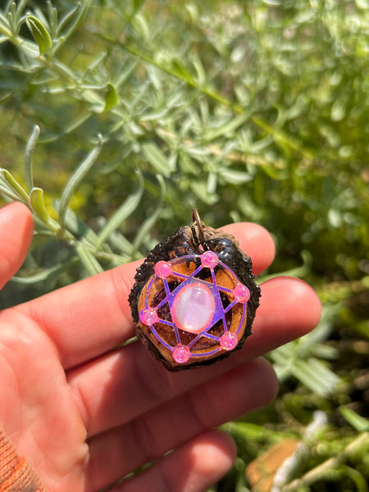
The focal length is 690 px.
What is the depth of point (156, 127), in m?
0.248
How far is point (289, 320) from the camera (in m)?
0.212
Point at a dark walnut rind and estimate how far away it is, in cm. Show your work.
Location: (193, 247)
Edge pixels: (153, 355), (224, 232)
Apparent size = sqrt((224 - 153)^2 + (355 - 232)^2) = 142 px
Physical size: about 4.0 cm
Distance from the camera = focal length * physical size / apparent size = 690 * 4.0 / 142 = 19.4 cm
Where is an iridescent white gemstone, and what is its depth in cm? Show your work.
Location: (193, 307)
Edge pixels: (189, 331), (199, 282)
Apparent size = sqrt((199 - 189)^2 + (331 - 282)^2) = 50 px
Physical size: about 1.3 cm
Distance from the camera = focal length * physical size / apparent size = 690 * 1.3 / 50 = 17.9 cm
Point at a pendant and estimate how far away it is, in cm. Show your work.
Location: (194, 297)
Edge pixels: (176, 369), (211, 228)
Apparent size = sqrt((211 - 176)^2 + (369 - 228)^2) = 145 px
Physical size: about 4.0 cm
Distance from the camera = focal length * physical size / apparent size = 690 * 4.0 / 145 = 19.0 cm
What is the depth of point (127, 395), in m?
0.228
